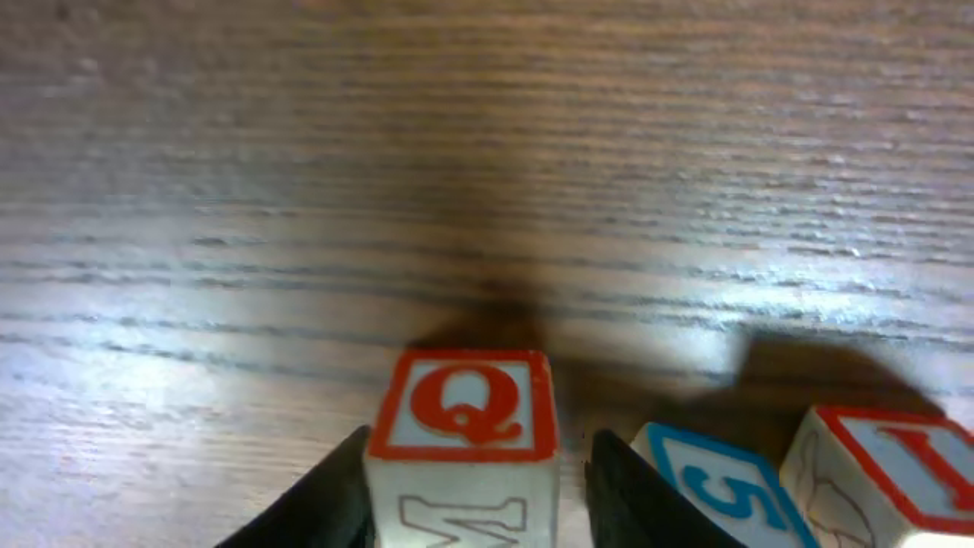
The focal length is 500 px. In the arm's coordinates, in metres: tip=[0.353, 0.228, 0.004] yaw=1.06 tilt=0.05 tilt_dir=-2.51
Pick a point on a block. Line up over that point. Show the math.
Block: at (460, 402)
Where the gripper would land: (484, 413)
Gap right in the picture ≈ -0.003 m
Gap up in the picture ≈ 0.020 m
Picture right, in the arm's axes = (cos(yaw), sin(yaw)) = (cos(1.06), sin(1.06)) = (0.489, 0.872)
Picture up, in the arm's axes = (-sin(yaw), cos(yaw)) = (-0.872, 0.489)
Move = gap right · picture right + gap up · picture up = -0.003 · (0.489, 0.872) + 0.020 · (-0.872, 0.489) = (-0.019, 0.007) m
Goal = tip + move = (0.353, 0.228) + (-0.019, 0.007) = (0.334, 0.235) m
Length of the move = √((-0.019)² + 0.007²) = 0.02025 m
Lined up to begin with (within 0.02 m)? 0.02025 ≥ 0.02, so no
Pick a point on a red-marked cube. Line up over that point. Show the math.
Red-marked cube: at (898, 463)
Where the gripper would land: (484, 413)
Gap right in the picture ≈ 0.074 m
Gap up in the picture ≈ 0.005 m (measured in the arm's xy plane; from this camera angle, the point appears below the landing spot)
Picture right, in the arm's axes = (cos(yaw), sin(yaw)) = (cos(1.06), sin(1.06)) = (0.489, 0.872)
Picture up, in the arm's axes = (-sin(yaw), cos(yaw)) = (-0.872, 0.489)
Move = gap right · picture right + gap up · picture up = 0.074 · (0.489, 0.872) + 0.005 · (-0.872, 0.489) = (0.032, 0.067) m
Goal = tip + move = (0.353, 0.228) + (0.032, 0.067) = (0.385, 0.295) m
Length of the move = √(0.032² + 0.067²) = 0.074 m
Lined up to begin with (within 0.02 m)? 0.074 ≥ 0.02, so no
